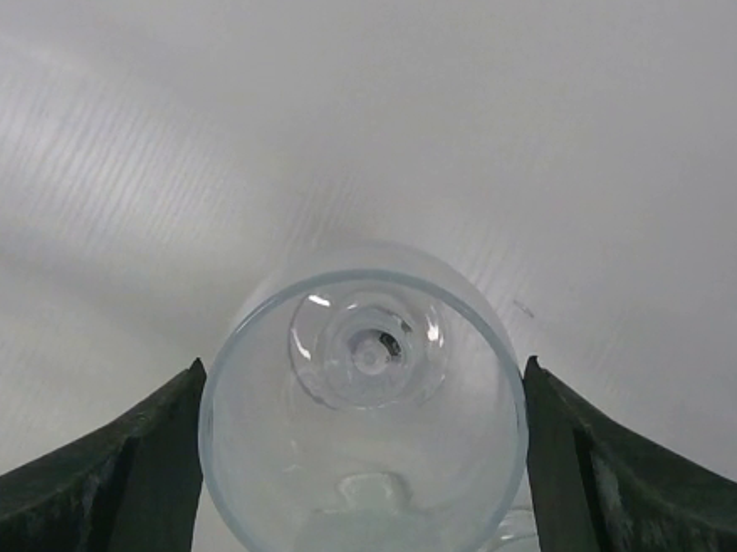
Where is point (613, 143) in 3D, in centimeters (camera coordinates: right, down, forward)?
(11.9, -6.4, 31.7)

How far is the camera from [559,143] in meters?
0.32

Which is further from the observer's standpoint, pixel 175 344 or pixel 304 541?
pixel 175 344

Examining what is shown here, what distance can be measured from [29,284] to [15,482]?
263mm

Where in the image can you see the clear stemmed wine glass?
(363, 413)

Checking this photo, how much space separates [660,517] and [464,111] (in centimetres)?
27.0

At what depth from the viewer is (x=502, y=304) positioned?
1.043 ft

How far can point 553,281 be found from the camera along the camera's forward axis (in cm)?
31.7

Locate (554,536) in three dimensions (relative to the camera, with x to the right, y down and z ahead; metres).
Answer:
(0.034, 0.047, 0.116)

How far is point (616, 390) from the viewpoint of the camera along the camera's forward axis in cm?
31.7

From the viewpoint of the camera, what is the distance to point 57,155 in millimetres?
322

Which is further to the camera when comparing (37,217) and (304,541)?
(37,217)

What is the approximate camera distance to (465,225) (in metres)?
0.32

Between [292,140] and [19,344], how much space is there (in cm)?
16.5

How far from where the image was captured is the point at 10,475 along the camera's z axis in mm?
89

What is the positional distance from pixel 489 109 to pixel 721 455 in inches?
8.11

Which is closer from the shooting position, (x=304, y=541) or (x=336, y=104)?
(x=304, y=541)

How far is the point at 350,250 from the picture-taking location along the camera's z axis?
31.6 centimetres
